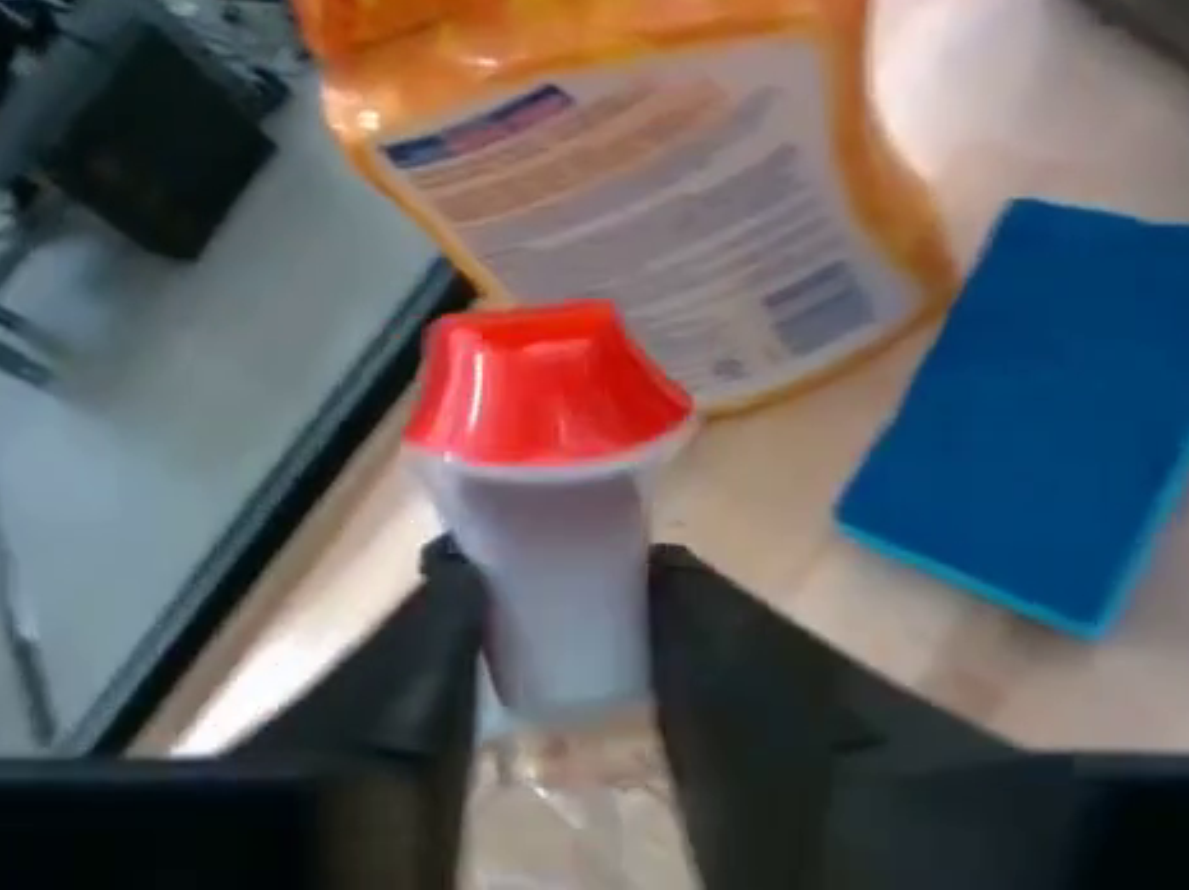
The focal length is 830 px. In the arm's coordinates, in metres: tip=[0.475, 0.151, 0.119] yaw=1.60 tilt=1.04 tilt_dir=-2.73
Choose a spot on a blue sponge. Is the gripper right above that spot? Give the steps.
Blue sponge: at (1083, 445)
Going straight down, the gripper lands at: (566, 583)
Gap right in the picture ≈ 0.076 m
Gap up in the picture ≈ 0.060 m
Picture right, in the arm's axes = (cos(yaw), sin(yaw)) = (cos(1.60), sin(1.60)) = (-0.029, 1.000)
Picture up, in the arm's axes = (-sin(yaw), cos(yaw)) = (-1.000, -0.029)
Move = gap right × picture right + gap up × picture up = 0.076 × (-0.029, 1.000) + 0.060 × (-1.000, -0.029) = (-0.062, 0.074) m
Goal = tip + move = (0.475, 0.151) + (-0.062, 0.074) = (0.413, 0.225) m
Distance to move = √((-0.062)² + 0.074²) = 0.097 m
Lined up (within 0.02 m)? 0.097 ≥ 0.02, so no
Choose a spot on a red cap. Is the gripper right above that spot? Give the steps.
Red cap: at (549, 391)
Going straight down, the gripper lands at: (566, 583)
Gap right in the picture ≈ 0.012 m (measured parallel to the ground, though from here the point appears left of the landing spot)
Gap up in the picture ≈ 0.010 m
Picture right, in the arm's axes = (cos(yaw), sin(yaw)) = (cos(1.60), sin(1.60)) = (-0.029, 1.000)
Picture up, in the arm's axes = (-sin(yaw), cos(yaw)) = (-1.000, -0.029)
Move = gap right × picture right + gap up × picture up = 0.012 × (-0.029, 1.000) + 0.010 × (-1.000, -0.029) = (-0.010, 0.012) m
Goal = tip + move = (0.475, 0.151) + (-0.010, 0.012) = (0.465, 0.163) m
Distance to move = √((-0.010)² + 0.012²) = 0.016 m
Lined up (within 0.02 m)? 0.016 < 0.02, so yes
